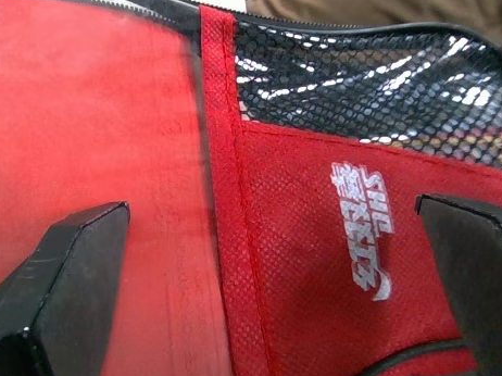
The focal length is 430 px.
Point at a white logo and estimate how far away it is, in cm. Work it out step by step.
Position in the image: (362, 190)
Edges: (354, 166), (384, 299)
Size in the image = √((384 - 354)² + (299 - 166)²) = 136 px
Real size ≈ 3.9 cm
Depth = focal length · real size / size in the image = 430 · 3.9 / 136 = 12.3 cm
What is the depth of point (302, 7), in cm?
63.3
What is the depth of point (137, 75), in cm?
13.6
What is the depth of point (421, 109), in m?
0.148
